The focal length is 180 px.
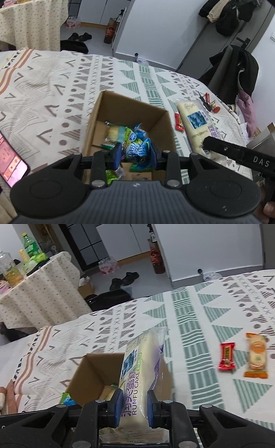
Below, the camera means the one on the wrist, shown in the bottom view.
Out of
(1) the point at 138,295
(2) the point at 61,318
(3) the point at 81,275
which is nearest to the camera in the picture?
(2) the point at 61,318

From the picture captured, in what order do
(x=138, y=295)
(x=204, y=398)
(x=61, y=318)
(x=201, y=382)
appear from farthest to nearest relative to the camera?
(x=138, y=295) > (x=61, y=318) > (x=201, y=382) > (x=204, y=398)

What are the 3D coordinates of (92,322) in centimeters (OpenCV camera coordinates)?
(-16.6, -5.0, 66.2)

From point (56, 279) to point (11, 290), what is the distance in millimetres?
249

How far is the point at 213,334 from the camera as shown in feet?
1.344

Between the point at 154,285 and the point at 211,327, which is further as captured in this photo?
the point at 154,285

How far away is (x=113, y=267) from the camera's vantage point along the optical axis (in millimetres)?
2521

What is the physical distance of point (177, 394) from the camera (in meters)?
0.326

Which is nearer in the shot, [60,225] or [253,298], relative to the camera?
[253,298]

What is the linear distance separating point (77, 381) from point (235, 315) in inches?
16.17

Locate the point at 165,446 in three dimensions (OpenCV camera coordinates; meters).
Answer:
(0.010, 0.038, 0.055)

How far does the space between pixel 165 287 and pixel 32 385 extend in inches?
57.33

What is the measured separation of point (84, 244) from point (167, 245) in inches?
87.94

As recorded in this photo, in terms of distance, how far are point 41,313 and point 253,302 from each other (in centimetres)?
95.0

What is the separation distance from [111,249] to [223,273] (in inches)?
70.27

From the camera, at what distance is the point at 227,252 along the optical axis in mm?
1335

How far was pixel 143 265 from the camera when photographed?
2343mm

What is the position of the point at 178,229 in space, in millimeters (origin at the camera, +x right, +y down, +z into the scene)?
(337, -865, 1264)

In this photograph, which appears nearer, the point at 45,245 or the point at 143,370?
the point at 143,370

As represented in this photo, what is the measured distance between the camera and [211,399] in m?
0.292

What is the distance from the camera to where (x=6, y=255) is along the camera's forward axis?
26.56 inches

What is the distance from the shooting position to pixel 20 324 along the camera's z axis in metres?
0.839

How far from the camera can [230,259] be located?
1.371m
